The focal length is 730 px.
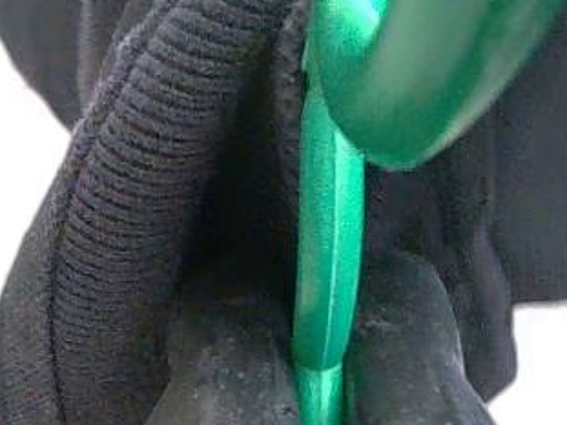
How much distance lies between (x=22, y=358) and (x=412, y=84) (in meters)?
0.06

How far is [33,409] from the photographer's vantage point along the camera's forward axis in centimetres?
9.9

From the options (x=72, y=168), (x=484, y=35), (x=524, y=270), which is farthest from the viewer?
(x=524, y=270)

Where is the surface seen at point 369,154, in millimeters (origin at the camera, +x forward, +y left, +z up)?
(64, -7, 5)

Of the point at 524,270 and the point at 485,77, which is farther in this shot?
the point at 524,270

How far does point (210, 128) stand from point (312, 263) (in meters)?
0.02

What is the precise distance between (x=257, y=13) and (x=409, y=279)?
3.3cm

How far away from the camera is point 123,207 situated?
0.08 metres

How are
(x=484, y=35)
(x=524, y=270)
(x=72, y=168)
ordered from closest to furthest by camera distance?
(x=484, y=35), (x=72, y=168), (x=524, y=270)

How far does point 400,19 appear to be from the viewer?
0.211 feet

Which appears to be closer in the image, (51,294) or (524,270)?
(51,294)

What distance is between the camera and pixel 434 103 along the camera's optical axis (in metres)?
0.06

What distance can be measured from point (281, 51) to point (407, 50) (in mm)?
14

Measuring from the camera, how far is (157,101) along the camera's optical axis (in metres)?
0.08

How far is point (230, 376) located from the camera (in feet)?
0.21

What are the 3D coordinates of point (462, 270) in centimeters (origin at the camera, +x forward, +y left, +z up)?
(10.9, -2.6, -0.9)

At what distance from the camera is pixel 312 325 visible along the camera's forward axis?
0.07m

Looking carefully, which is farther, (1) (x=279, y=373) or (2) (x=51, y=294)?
(2) (x=51, y=294)

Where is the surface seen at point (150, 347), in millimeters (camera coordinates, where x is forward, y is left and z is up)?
(93, 17, -17)

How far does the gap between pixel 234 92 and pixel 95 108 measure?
0.02 meters

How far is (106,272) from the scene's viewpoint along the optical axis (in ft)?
0.28

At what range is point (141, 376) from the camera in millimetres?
95

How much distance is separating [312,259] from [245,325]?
1.1 cm
